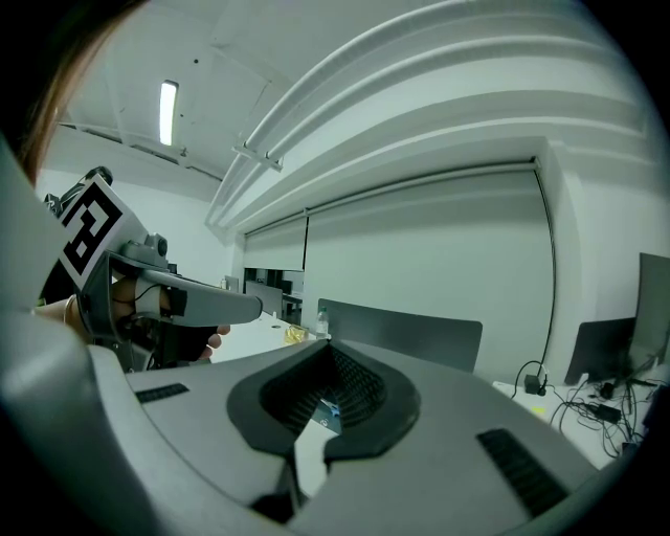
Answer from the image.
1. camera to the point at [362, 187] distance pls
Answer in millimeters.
Approximately 1103 mm.
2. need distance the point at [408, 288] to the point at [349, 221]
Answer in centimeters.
Approximately 67.7 cm.
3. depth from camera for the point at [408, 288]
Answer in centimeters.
Approximately 87.0 cm.
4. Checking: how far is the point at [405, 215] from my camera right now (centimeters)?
Approximately 92.8 cm.
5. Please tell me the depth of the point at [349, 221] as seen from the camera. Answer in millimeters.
Approximately 1219 mm.
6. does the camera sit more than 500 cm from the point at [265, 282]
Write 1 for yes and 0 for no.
0
